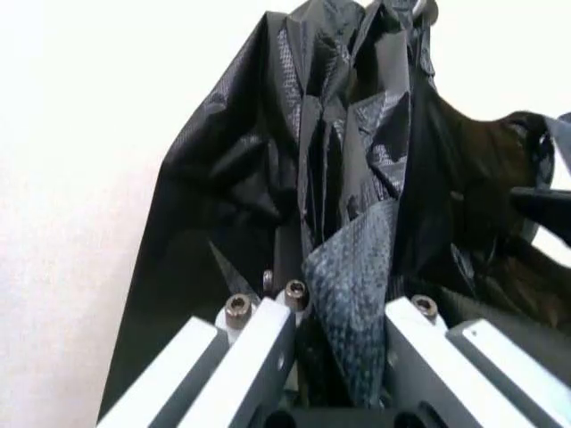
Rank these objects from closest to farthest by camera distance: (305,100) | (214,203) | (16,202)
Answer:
(305,100), (214,203), (16,202)

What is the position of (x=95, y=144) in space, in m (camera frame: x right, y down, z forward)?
(-0.138, -0.040, 0.210)

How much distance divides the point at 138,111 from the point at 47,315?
0.431 ft

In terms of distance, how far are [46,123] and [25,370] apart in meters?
0.137

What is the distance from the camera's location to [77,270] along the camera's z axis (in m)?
0.215

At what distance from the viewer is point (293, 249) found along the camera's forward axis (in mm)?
121

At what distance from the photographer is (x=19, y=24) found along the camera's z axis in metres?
0.193

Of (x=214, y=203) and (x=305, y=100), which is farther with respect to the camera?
(x=214, y=203)

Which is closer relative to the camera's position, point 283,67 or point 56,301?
point 283,67

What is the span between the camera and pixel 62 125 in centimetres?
20.4

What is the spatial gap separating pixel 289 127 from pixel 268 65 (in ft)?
0.086

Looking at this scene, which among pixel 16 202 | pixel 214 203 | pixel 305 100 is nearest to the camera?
pixel 305 100

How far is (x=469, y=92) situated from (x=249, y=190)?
0.905ft

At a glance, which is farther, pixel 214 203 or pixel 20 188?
pixel 20 188

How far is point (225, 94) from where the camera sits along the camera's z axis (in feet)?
0.454

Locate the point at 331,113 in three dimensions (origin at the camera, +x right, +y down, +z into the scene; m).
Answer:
(0.020, -0.032, 0.122)

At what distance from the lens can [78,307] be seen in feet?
0.713

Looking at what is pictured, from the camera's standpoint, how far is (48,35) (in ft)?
0.647

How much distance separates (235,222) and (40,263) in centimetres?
16.3

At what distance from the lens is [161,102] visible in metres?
0.219

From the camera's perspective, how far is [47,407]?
0.717ft

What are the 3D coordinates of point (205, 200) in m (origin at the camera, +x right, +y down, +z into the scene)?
(-0.041, -0.006, 0.153)
